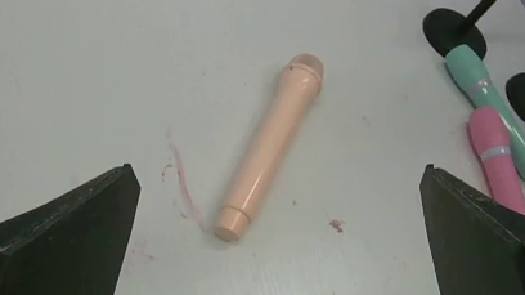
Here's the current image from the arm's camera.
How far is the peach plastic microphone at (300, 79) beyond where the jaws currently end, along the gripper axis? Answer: Roughly 30.2cm ahead of the tips.
